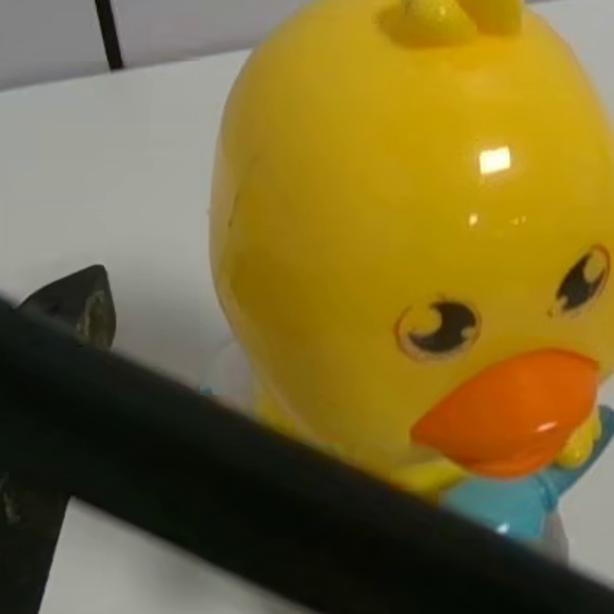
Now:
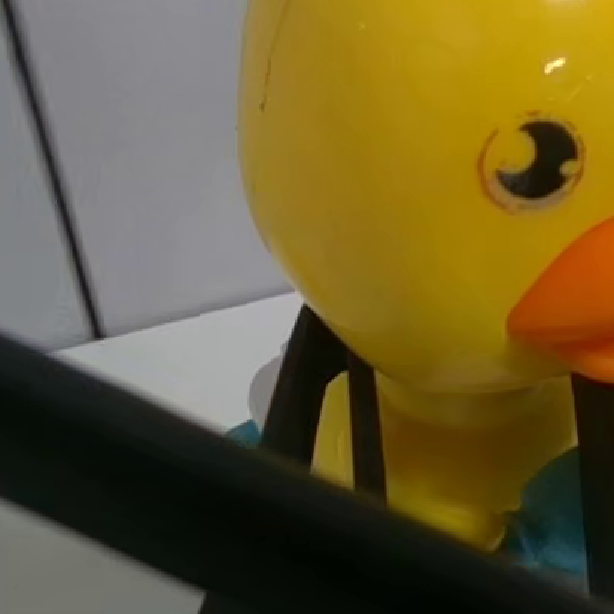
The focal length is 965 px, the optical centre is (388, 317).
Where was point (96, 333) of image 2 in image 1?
[112, 69]
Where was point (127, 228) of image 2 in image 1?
out of view
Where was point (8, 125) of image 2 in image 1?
out of view
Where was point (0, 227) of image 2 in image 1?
out of view
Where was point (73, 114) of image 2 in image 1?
out of view
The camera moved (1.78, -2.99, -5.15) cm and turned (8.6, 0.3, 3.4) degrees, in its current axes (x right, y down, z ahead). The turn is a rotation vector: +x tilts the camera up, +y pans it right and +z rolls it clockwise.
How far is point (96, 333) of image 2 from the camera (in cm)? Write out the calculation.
In image 1: (112, 69)
Lens distortion: small
Corrected for the turn = (112, 69) rotated by (-8.6, -0.3, -3.4) degrees = (104, 235)
Parallax in y = 235 - 333 = -98 px
Pixels from centre = 235 - 317 = -82 px
Depth = (focal length × move down - pixels from centre × move ahead) / parallax = (965 × (-2.99) - (-82) × (-5.15)) / (-98) = (-2885.35 - 422.3) / (-98) = -3307.65 / (-98) = 33.8 cm
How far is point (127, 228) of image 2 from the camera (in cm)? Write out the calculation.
In image 1: out of view, so can't triangulate
Depth ≈ 30.8 cm
